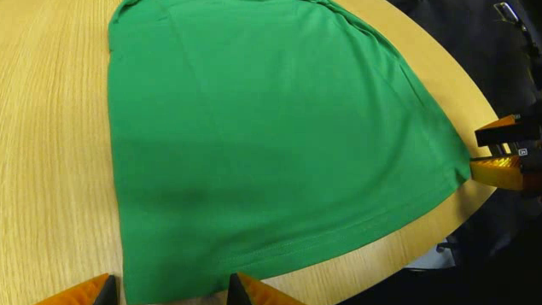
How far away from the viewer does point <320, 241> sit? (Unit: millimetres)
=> 169
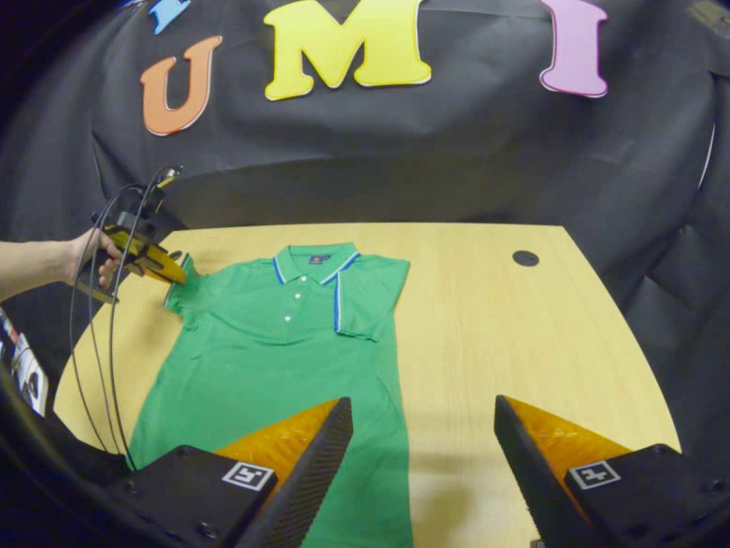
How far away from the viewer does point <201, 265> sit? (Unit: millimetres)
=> 641
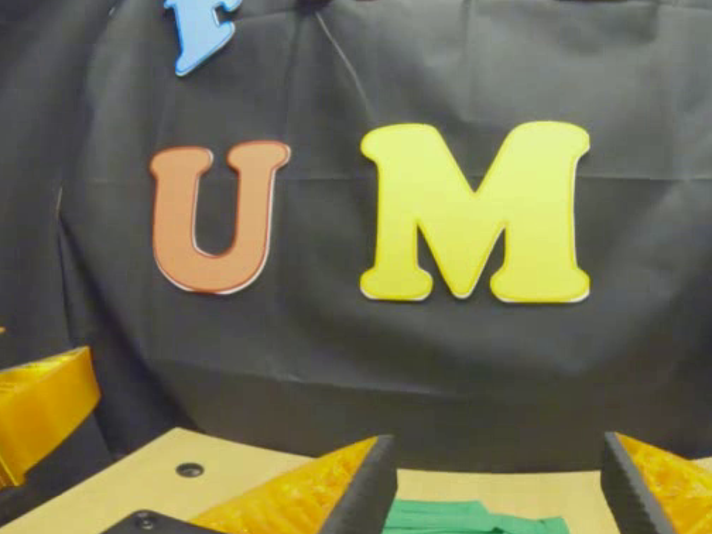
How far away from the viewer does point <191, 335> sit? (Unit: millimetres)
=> 809
